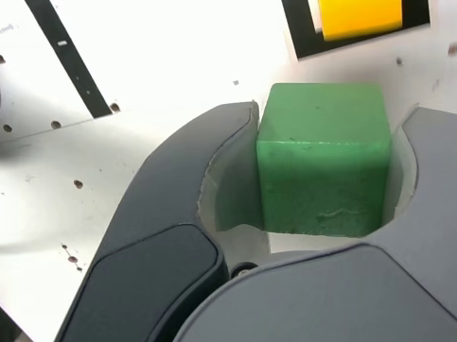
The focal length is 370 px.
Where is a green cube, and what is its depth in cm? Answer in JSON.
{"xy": [325, 178], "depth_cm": 11.1}
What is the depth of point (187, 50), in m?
0.290
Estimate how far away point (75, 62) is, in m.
0.306
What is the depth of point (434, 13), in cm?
25.8
